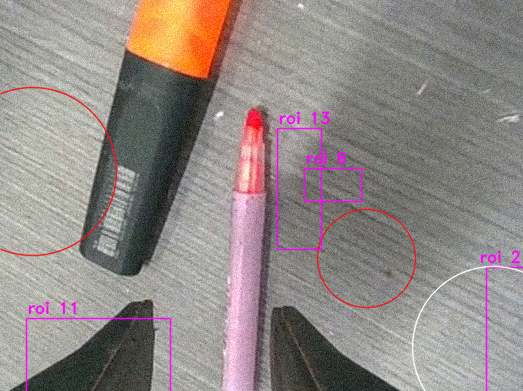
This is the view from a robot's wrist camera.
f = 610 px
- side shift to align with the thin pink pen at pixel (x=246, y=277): right by 1.1 cm
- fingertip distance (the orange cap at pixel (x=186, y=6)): 9.1 cm
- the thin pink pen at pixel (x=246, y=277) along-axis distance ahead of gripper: 3.7 cm
